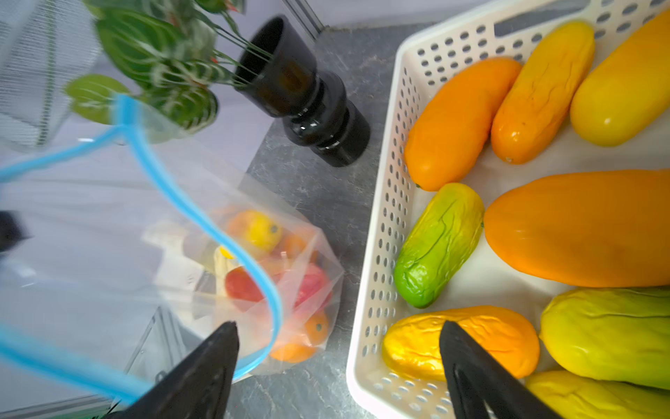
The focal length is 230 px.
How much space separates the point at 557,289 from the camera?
19.1 cm

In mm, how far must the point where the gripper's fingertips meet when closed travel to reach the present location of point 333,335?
228

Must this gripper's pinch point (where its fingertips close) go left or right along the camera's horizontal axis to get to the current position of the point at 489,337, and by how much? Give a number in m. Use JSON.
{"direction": "right", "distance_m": 0.111}

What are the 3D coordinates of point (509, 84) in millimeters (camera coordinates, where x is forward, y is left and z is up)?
(231, -171, 110)

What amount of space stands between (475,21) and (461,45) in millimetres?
23

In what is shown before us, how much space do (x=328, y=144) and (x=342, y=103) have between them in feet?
0.17

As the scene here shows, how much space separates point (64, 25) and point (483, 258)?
0.52 metres

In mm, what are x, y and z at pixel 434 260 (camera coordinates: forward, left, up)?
(213, -89, -47)

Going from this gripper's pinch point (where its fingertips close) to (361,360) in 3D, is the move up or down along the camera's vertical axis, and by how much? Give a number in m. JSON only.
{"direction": "down", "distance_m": 0.072}

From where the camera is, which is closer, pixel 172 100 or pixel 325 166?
pixel 172 100

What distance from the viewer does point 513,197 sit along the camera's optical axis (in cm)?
18.4

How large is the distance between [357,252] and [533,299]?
0.590ft

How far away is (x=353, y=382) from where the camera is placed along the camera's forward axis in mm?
187

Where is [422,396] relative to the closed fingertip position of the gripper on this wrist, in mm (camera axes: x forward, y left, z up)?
(84, -65, -86)

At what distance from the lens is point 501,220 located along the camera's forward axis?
0.18 m

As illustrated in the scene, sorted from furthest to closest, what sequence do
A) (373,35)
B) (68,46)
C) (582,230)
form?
(373,35) > (68,46) > (582,230)

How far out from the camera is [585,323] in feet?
0.49

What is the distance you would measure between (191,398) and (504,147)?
0.875 ft

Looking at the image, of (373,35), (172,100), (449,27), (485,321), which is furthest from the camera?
(373,35)

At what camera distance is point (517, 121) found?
20.3cm

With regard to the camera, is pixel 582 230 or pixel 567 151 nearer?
pixel 582 230

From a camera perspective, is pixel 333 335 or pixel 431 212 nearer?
pixel 431 212

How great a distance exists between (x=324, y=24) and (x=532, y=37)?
1.493ft

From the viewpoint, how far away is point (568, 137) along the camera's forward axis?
211mm

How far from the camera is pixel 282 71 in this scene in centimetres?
24.7

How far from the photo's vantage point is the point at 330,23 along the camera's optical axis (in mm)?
531

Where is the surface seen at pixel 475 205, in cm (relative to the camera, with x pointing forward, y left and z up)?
(21.4, -12.7, -0.1)
